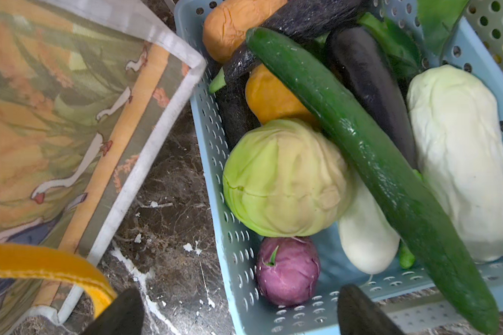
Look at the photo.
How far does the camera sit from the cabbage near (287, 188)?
162 millimeters
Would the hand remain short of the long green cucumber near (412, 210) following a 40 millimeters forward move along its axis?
yes
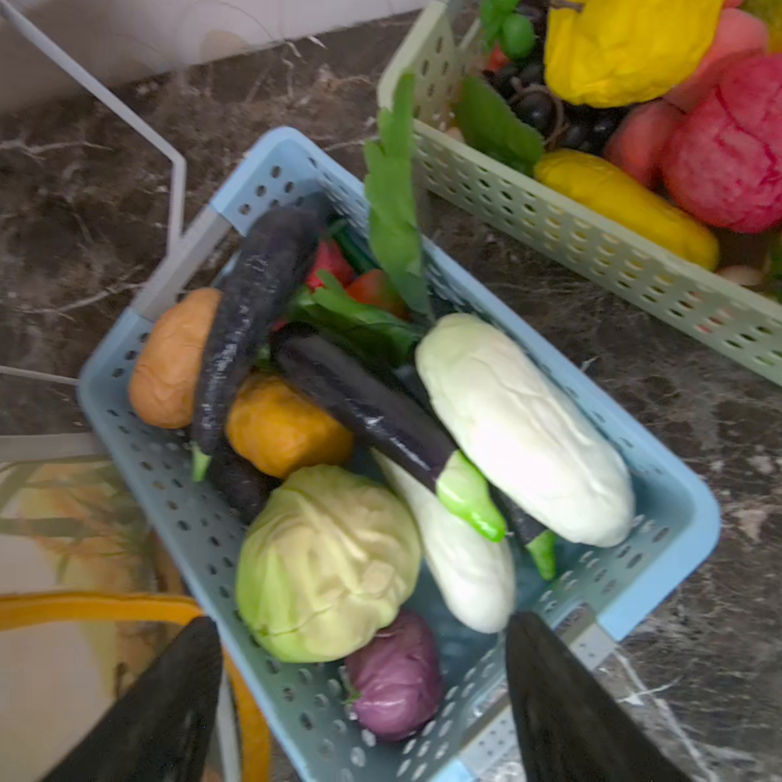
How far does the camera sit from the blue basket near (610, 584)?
189 millimeters
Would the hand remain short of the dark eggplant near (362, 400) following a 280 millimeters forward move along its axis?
no
